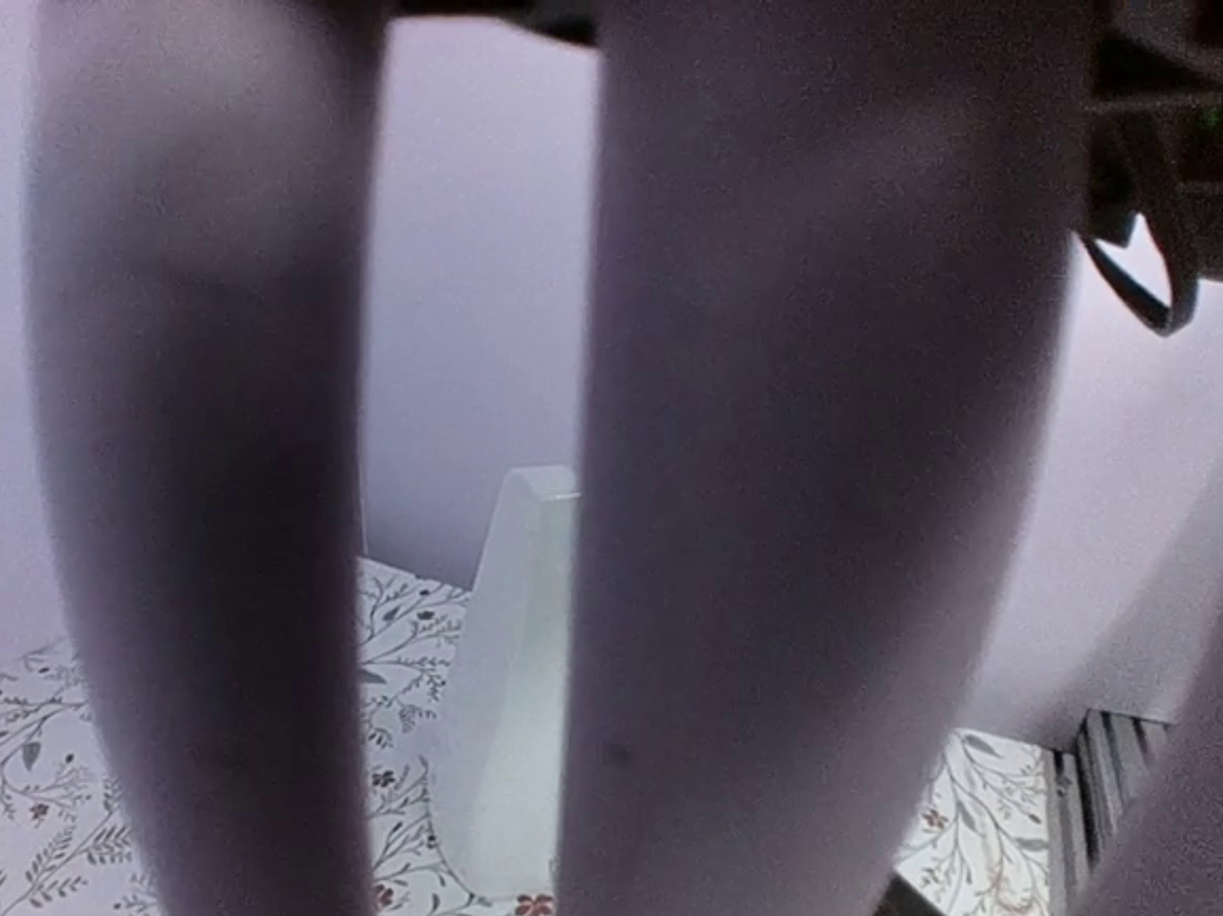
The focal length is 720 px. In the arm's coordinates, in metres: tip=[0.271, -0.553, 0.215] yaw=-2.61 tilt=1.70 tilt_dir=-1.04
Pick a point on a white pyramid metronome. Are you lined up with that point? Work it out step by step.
White pyramid metronome: pixel (517, 678)
Where the gripper would land if lowered vertically: below the picture
Gap right in the picture ≈ -0.013 m
Gap up in the picture ≈ 0.184 m
Picture right, in the arm's axes = (cos(yaw), sin(yaw)) = (cos(-2.61), sin(-2.61)) = (-0.862, -0.507)
Picture up, in the arm's axes = (-sin(yaw), cos(yaw)) = (0.507, -0.862)
Move = gap right · picture right + gap up · picture up = -0.013 · (-0.862, -0.507) + 0.184 · (0.507, -0.862) = (0.104, -0.152) m
New position = tip + move = (0.271, -0.553) + (0.104, -0.152) = (0.375, -0.705) m
Distance to move = √(0.104² + (-0.152)²) = 0.184 m
Lined up (within 0.02 m)? 0.184 ≥ 0.02, so no
